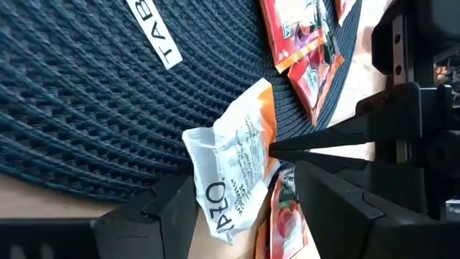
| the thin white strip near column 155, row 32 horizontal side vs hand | left |
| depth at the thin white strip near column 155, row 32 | 8.5 centimeters |
